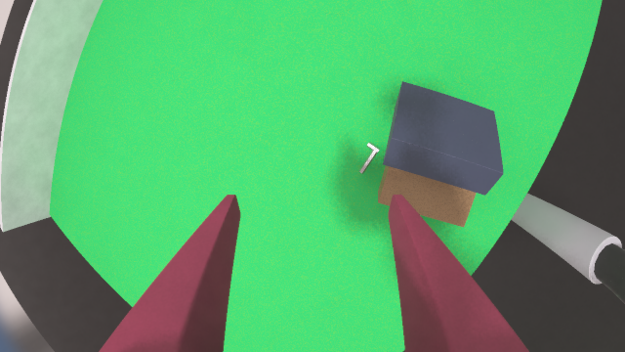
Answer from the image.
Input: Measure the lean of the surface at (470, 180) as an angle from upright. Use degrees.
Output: 46 deg.
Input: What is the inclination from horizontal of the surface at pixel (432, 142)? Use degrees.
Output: 46 deg.
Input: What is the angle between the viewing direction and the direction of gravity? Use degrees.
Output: 15 deg.
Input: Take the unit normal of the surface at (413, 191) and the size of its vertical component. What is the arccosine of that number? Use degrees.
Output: 0 deg.
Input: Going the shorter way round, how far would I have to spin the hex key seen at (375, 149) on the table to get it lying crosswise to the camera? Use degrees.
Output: 58 deg.
